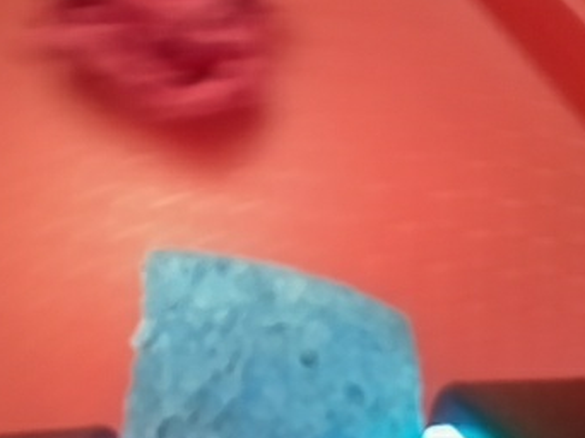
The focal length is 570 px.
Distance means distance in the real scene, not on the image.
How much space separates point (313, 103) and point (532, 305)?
0.076m

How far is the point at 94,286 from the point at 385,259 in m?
0.071

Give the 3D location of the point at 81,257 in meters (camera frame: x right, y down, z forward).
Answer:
(-0.051, 0.009, 0.134)

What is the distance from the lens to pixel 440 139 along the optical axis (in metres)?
0.147

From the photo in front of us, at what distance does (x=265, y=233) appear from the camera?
13.9 cm

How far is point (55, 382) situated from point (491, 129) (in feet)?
0.414

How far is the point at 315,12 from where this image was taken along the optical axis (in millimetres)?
149

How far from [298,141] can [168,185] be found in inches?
1.35

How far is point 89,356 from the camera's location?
0.130 m

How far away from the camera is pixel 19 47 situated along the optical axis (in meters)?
0.139

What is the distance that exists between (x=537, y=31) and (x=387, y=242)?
0.069 meters

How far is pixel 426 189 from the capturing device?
5.71 inches

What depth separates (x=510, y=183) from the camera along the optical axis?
0.483 ft

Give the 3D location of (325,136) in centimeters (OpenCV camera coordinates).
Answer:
(0.9, -2.1, 14.5)

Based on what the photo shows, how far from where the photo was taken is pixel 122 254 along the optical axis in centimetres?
13.5

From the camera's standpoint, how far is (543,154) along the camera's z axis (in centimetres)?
14.9

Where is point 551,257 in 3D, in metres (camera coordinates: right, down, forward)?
(0.067, 0.010, 0.146)

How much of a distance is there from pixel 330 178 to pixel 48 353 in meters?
0.080
